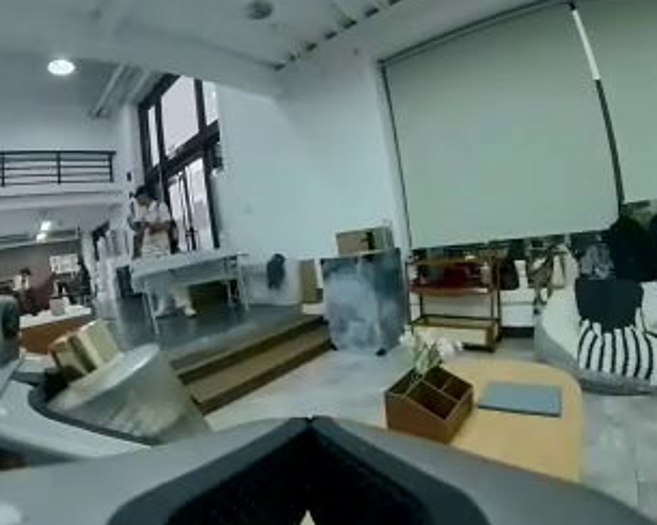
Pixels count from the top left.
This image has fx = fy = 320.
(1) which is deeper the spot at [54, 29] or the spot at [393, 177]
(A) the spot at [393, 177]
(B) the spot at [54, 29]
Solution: (A)
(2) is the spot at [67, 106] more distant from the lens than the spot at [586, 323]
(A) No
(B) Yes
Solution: (B)
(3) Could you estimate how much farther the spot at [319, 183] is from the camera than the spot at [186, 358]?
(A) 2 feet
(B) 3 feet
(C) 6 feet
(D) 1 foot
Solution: (B)
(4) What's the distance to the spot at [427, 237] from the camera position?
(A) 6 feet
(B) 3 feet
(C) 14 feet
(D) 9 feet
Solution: (D)
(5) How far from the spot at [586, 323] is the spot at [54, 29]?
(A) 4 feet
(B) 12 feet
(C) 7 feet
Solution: (B)
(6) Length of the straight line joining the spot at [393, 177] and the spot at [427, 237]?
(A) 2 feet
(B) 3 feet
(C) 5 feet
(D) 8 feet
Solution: (A)
